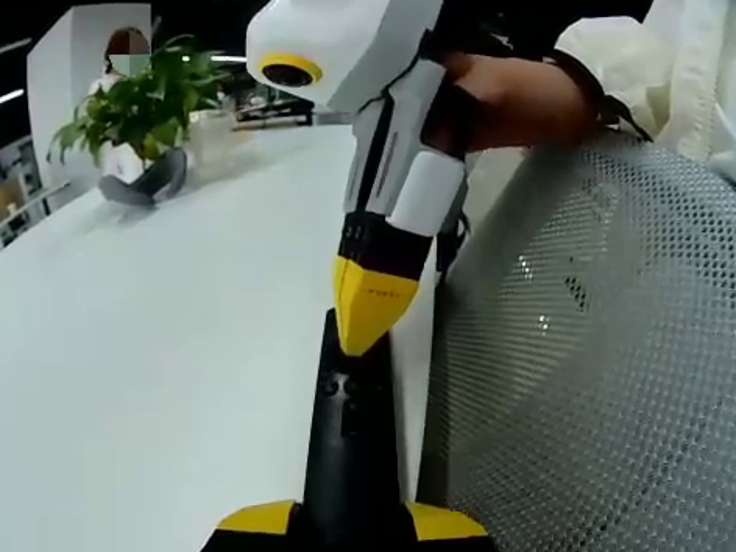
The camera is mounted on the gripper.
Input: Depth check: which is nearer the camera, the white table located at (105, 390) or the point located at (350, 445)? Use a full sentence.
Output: Of the white table located at (105, 390) and the point located at (350, 445), nearest the camera position is the point located at (350, 445).
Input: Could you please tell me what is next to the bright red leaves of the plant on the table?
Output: The plant's leaves are green, not red.
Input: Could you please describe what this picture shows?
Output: A hand holds a white and grey device with a yellow tip above a black gripper part, beside a white table with a leafy green plant on it and a grey mesh surface on the right.
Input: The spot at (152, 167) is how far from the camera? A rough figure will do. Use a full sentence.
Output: Looking through the camera, the spot at (152, 167) is about 52 cm away.
